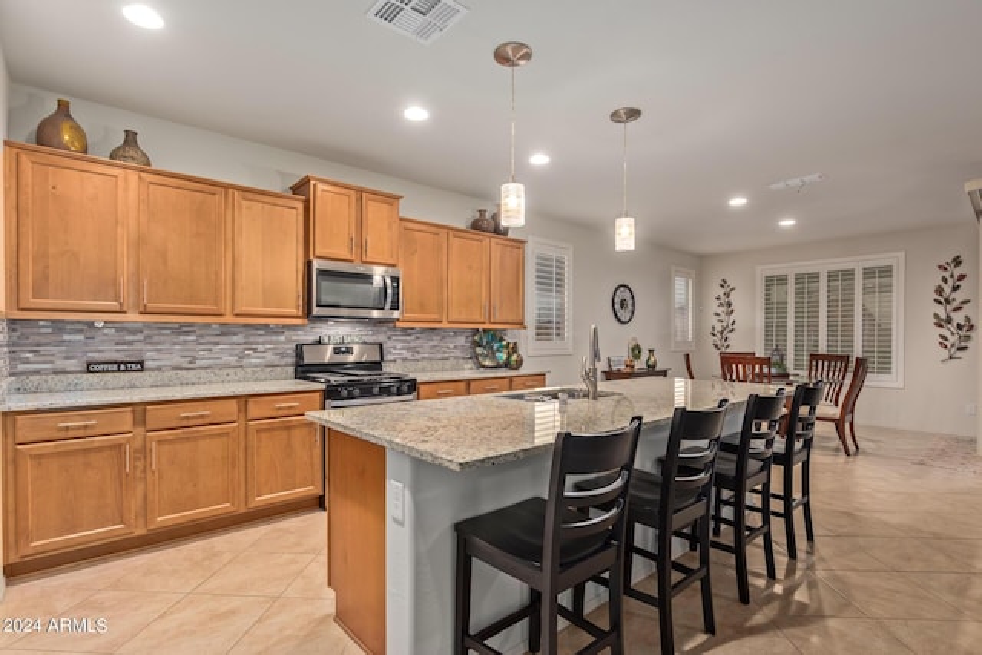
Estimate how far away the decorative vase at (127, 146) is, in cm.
301.0
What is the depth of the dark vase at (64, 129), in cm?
277.3
